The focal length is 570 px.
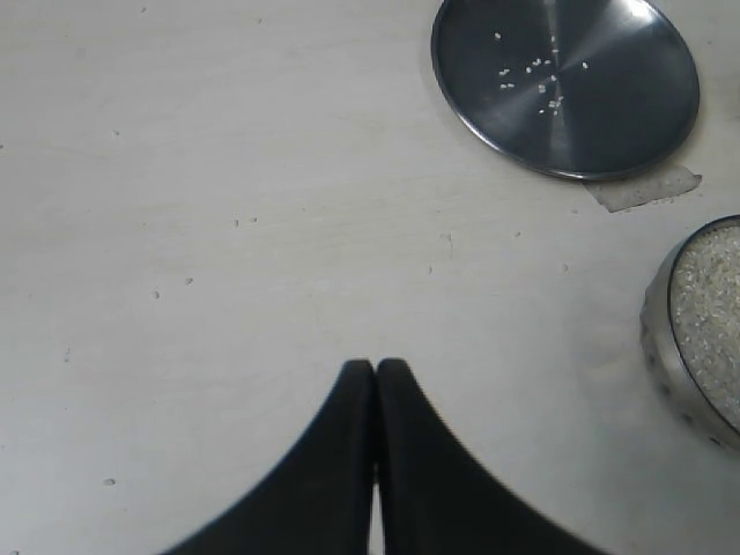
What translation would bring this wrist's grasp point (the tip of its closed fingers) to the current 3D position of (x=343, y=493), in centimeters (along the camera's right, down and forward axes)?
(-0.5, -0.2, -5.0)

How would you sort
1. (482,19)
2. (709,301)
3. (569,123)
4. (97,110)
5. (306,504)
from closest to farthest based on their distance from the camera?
(306,504)
(709,301)
(97,110)
(569,123)
(482,19)

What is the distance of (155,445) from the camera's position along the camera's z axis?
0.980ft

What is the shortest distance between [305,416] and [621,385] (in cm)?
19.3

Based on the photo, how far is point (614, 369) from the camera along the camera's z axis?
0.355m

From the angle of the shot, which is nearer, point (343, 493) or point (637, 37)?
point (343, 493)

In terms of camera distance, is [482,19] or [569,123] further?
[482,19]

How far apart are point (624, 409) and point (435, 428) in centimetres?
30.2

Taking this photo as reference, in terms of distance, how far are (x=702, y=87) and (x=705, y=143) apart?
0.185ft

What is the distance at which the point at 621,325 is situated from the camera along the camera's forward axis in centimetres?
36.7

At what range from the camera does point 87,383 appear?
0.306m

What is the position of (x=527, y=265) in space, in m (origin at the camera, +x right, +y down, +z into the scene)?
(0.105, 0.009, 0.375)

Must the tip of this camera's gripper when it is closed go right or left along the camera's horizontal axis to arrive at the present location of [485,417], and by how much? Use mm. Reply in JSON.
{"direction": "right", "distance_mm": 66}

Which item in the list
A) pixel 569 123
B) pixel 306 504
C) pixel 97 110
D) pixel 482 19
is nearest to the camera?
pixel 306 504

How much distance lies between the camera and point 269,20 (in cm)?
42.3

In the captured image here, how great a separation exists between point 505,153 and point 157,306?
24.7cm

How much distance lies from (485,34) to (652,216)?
0.186 meters

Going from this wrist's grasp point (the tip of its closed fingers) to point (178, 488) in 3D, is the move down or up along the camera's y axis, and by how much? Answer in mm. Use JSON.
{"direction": "down", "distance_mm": 89}

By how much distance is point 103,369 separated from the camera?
310 millimetres

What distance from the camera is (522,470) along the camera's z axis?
1.057 ft

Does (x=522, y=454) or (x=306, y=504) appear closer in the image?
(x=306, y=504)

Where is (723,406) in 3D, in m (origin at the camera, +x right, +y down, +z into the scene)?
(0.179, 0.078, 0.290)

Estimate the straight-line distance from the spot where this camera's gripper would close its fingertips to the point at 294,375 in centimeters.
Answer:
21.3

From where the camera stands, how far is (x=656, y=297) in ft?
1.022

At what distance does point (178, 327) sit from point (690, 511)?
309mm

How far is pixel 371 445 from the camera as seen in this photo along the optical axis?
0.296 feet

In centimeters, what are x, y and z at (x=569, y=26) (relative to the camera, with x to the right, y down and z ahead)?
(16.2, -18.1, 46.1)
